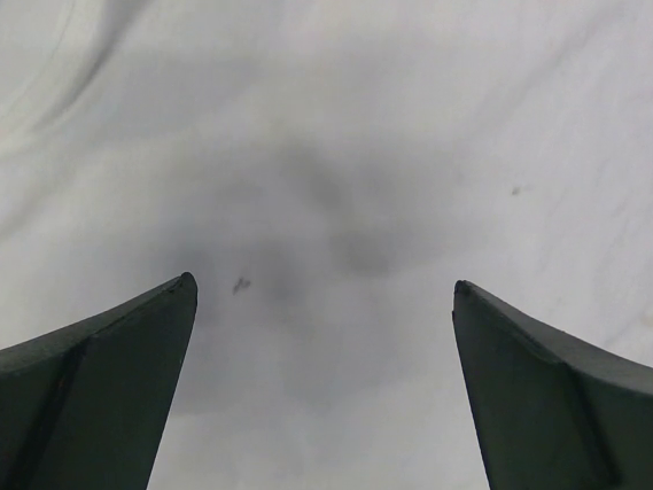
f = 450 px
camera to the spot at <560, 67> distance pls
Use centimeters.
25.1 cm.

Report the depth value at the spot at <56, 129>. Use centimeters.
17.1 cm.

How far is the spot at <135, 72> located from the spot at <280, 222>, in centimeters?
8.5 cm.

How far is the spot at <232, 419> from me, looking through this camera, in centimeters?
21.6 cm.

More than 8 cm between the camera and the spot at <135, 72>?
Yes.

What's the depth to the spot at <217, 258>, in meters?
0.201 m.

